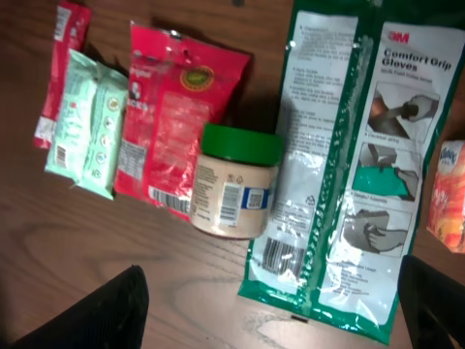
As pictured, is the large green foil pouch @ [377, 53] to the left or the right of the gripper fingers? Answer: right
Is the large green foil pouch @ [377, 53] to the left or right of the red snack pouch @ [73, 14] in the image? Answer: right
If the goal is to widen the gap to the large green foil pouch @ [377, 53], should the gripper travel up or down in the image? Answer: down
